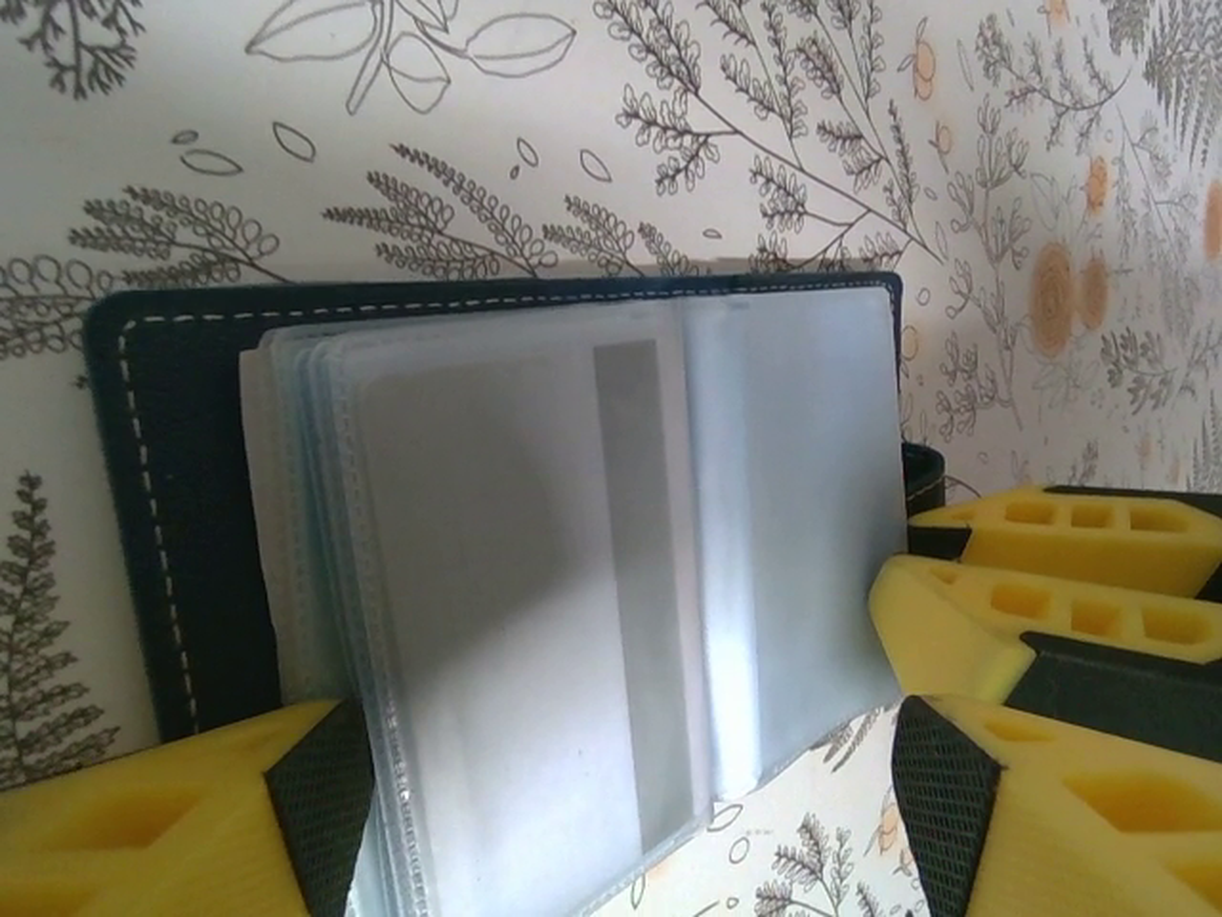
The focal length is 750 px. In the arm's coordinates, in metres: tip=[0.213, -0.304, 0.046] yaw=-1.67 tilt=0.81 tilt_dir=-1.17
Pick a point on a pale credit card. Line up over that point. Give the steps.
Pale credit card: pixel (497, 612)
Going straight down, the gripper lands at: (550, 692)
Error right in the picture ≈ -0.008 m
Error up in the picture ≈ 0.014 m
Picture right, in the arm's axes = (cos(yaw), sin(yaw)) = (cos(-1.67), sin(-1.67)) = (-0.099, -0.995)
Picture up, in the arm's axes = (-sin(yaw), cos(yaw)) = (0.995, -0.099)
Move = error right * picture right + error up * picture up = -0.008 * (-0.099, -0.995) + 0.014 * (0.995, -0.099) = (0.015, 0.007) m
New position = tip + move = (0.213, -0.304) + (0.015, 0.007) = (0.228, -0.297) m
Distance to move = sqrt(0.015^2 + 0.007^2) = 0.017 m
Lined up to begin with (within 0.02 m)? 0.017 < 0.02, so yes
